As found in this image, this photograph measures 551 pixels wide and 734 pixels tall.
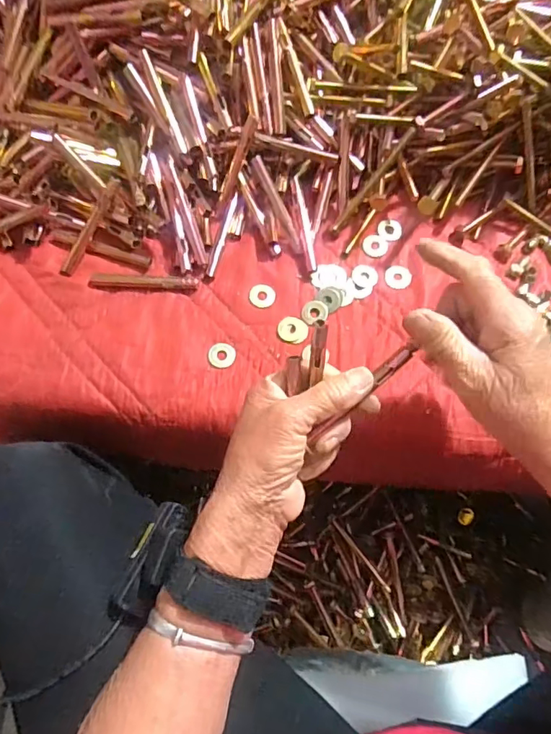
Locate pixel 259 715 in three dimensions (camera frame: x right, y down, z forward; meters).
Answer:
(-0.013, 0.286, 0.416)

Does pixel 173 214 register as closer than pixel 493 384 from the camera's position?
No

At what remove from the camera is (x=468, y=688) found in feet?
1.463

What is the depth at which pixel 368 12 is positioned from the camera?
462 mm

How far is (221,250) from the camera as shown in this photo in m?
0.442

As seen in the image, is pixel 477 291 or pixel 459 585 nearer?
pixel 477 291

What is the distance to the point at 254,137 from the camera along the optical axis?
0.432 metres

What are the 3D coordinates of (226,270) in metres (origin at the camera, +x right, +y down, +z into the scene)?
(-0.043, -0.084, 0.438)

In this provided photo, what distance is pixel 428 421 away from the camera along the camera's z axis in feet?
1.311

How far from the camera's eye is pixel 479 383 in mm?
288

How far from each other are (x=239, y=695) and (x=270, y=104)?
0.495 meters

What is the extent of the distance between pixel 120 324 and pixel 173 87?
20.8cm

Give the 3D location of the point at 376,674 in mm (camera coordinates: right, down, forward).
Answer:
(91, 278, 460)

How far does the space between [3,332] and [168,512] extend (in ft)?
0.677

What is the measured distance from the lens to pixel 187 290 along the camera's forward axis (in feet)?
1.408

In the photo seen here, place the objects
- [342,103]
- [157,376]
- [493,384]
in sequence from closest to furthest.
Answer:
[493,384]
[157,376]
[342,103]

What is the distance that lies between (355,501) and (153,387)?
33.6 centimetres

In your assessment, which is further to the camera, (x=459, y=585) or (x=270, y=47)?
(x=459, y=585)

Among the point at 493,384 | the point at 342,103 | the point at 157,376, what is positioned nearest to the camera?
the point at 493,384

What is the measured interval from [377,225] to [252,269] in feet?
0.400

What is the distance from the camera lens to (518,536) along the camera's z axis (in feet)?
2.368

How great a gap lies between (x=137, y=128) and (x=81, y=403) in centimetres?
24.2

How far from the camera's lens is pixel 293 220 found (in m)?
0.438
